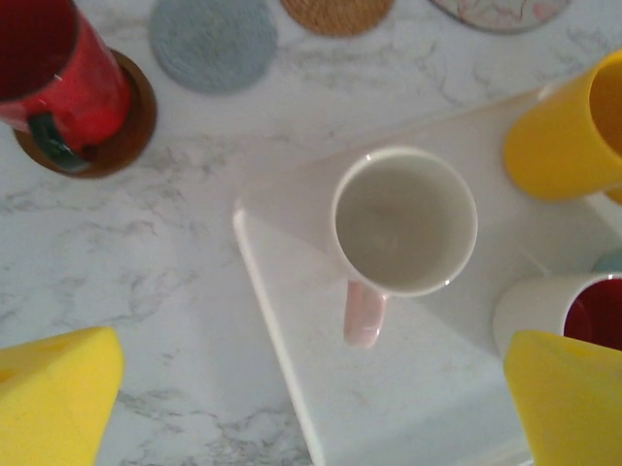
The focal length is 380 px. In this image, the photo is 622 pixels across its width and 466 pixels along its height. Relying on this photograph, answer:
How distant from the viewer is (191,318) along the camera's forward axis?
0.29 m

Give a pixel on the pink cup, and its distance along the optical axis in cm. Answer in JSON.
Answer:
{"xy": [406, 220], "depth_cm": 27.9}

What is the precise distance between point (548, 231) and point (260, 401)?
0.27 m

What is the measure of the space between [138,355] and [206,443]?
8.2cm

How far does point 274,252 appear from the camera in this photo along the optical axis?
0.30 meters

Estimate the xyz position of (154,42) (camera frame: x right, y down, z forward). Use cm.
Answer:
(-12.9, -15.7, 31.3)

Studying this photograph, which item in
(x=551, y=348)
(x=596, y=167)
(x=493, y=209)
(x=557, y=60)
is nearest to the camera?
(x=551, y=348)

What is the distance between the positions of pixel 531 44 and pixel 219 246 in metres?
0.33

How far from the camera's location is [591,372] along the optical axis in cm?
7.0

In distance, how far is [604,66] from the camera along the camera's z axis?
0.787ft

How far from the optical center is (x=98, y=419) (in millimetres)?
87

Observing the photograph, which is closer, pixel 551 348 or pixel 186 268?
pixel 551 348

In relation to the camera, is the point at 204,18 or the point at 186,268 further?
the point at 204,18

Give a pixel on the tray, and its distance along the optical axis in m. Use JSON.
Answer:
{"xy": [283, 319], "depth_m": 0.291}

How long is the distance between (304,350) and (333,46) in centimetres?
25.6

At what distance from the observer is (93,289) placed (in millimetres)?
288

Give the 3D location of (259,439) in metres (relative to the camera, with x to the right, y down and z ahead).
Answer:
(-0.037, 0.155, 0.281)

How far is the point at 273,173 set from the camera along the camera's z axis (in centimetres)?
30.7

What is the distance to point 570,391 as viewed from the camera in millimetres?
73
